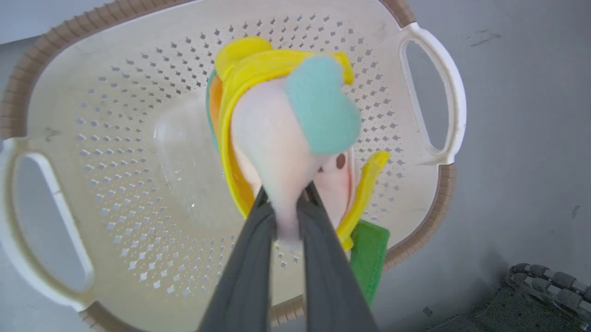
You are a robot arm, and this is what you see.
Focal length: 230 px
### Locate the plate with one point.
not in frame

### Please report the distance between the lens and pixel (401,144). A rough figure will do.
about 22 centimeters

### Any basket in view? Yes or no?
yes

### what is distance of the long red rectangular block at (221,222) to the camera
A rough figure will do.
not in frame

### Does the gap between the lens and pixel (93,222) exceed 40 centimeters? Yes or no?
no

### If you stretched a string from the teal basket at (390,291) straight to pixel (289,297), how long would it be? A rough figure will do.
not found

